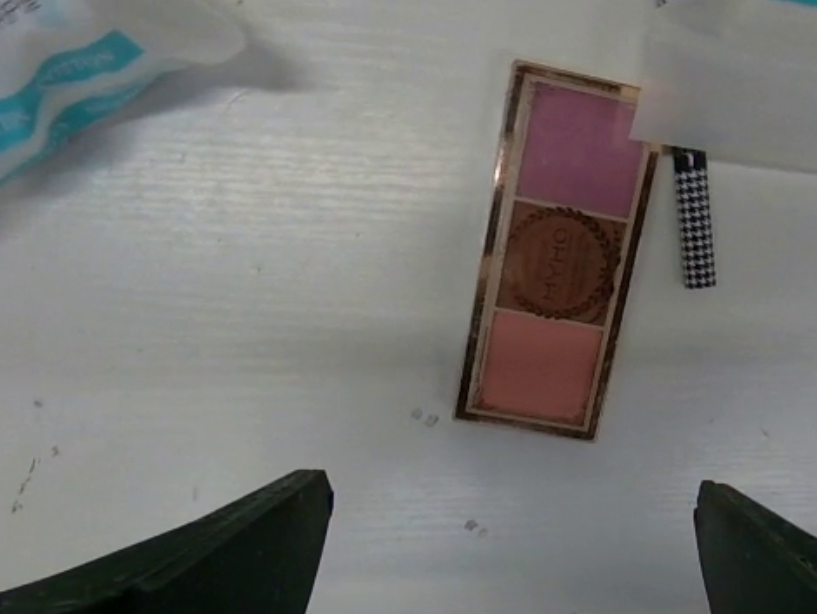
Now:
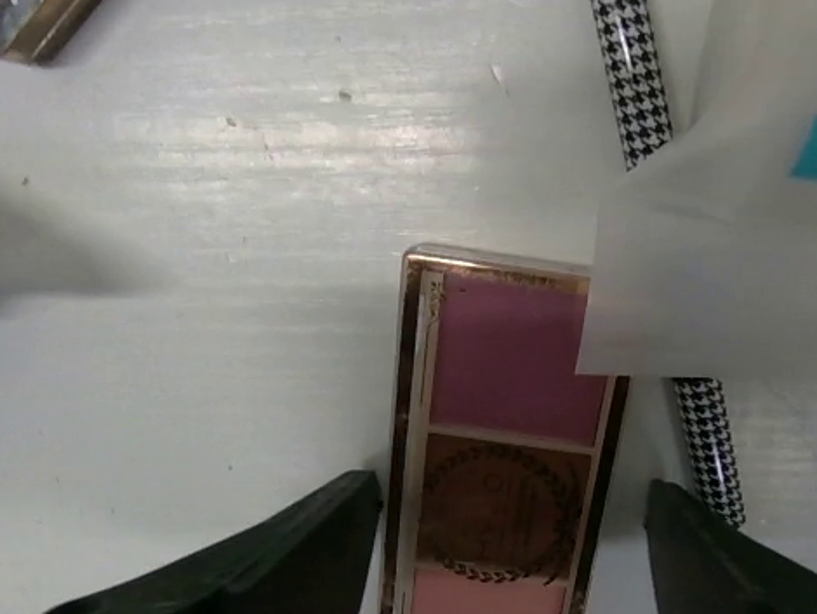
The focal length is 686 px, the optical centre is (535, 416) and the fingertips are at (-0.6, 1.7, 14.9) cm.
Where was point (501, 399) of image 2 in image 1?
[568, 174]
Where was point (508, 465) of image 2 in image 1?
[571, 222]
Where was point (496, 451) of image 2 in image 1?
[563, 212]
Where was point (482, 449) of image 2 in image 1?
[553, 210]
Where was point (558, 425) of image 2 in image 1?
[605, 198]
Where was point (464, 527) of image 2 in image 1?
[536, 272]
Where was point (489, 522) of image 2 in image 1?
[554, 268]
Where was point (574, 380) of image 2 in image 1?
[618, 163]
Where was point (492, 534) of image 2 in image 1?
[556, 278]
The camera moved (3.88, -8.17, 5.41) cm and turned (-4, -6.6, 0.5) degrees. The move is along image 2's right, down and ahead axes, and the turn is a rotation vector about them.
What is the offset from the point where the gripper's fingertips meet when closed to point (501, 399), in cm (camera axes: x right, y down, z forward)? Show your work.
Same point in image 1: (568, 174)
Lens distortion: small
Corrected for the turn = (568, 174) rotated by (4, 6.6, -0.5) degrees = (648, 115)
Shift in y = 115 − 399 = -284 px
Pixels from centre = 115 − 416 = -301 px
Depth = (focal length × move down − pixels from centre × move ahead) ÷ shift = (686 × (-8.17) − (-301) × 5.41) ÷ (-284) = (-5604.62 − (-1628.41)) ÷ (-284) = -3976.21 ÷ (-284) = 14.0 cm
Right of the camera = (x − centre x) × depth ÷ focal length = (501 − 535) × 14.0 ÷ 686 = -0.7 cm
Down from the camera = (y − centre y) × depth ÷ focal length = (399 − 416) × 14.0 ÷ 686 = -0.3 cm
From the fingertips = (right, down, depth) − fingertips = (-0.7, -0.3, 14.0) − (-0.6, 1.7, 14.9) = (-0.1, -2.0, -0.9) cm
Is that point where the fingertips would close? no
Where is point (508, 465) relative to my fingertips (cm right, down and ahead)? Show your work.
Same point in image 1: (571, 222)
Lens distortion: small
Corrected for the turn = (571, 222) rotated by (4, 6.6, -0.5) degrees = (651, 166)
Shift in y = 166 − 465 = -299 px
Pixels from centre = 166 − 416 = -250 px
Depth = (focal length × move down − pixels from centre × move ahead) ÷ shift = (686 × (-8.17) − (-250) × 5.41) ÷ (-299) = (-5604.62 − (-1352.5)) ÷ (-299) = -4252.12 ÷ (-299) = 14.2 cm
Right of the camera = (x − centre x) × depth ÷ focal length = (508 − 535) × 14.2 ÷ 686 = -0.6 cm
Down from the camera = (y − centre y) × depth ÷ focal length = (465 − 416) × 14.2 ÷ 686 = 1.0 cm
From the fingertips = (right, down, depth) − fingertips = (-0.6, 1.0, 14.2) − (-0.6, 1.7, 14.9) = (0.0, -0.7, -0.7) cm
Is that point where the fingertips would close? yes
